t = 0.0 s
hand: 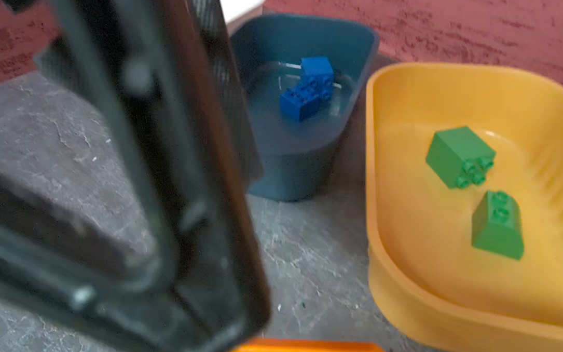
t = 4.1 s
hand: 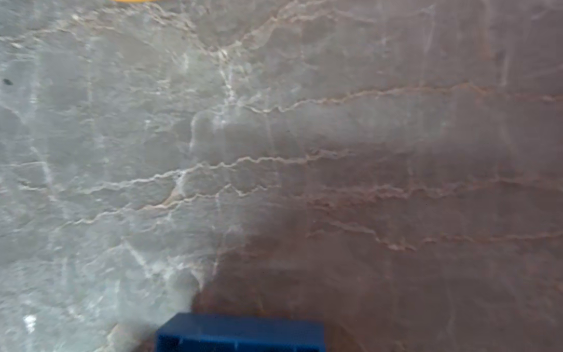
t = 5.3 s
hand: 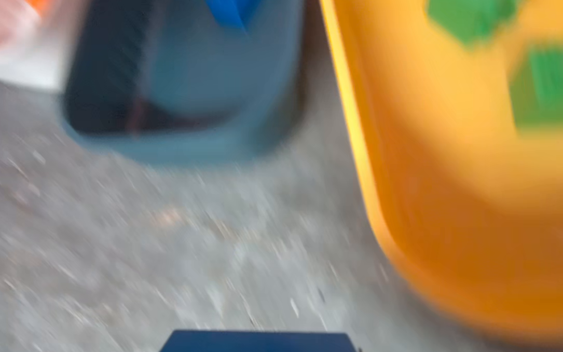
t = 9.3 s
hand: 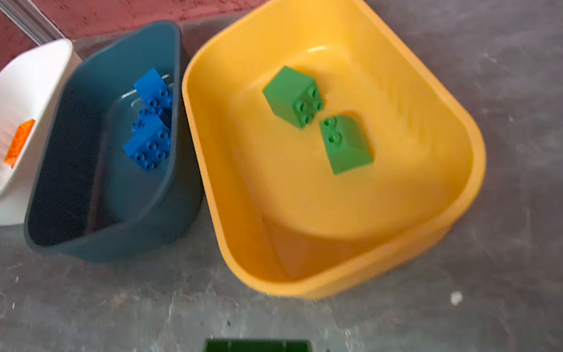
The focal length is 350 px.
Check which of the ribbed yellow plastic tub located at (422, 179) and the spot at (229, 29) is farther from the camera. the spot at (229, 29)
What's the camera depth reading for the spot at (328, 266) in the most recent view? 25.6 centimeters
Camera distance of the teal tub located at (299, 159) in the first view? 26.5 centimeters
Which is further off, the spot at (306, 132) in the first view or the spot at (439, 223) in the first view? the spot at (306, 132) in the first view
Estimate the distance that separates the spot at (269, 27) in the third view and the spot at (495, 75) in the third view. 15.6 centimeters
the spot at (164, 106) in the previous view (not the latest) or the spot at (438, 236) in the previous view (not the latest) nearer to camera the spot at (438, 236) in the previous view (not the latest)
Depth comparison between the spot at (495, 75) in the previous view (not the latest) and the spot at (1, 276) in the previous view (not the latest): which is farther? the spot at (1, 276) in the previous view (not the latest)
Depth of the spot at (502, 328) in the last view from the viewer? 21.1 centimeters
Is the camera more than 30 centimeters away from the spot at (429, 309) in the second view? no
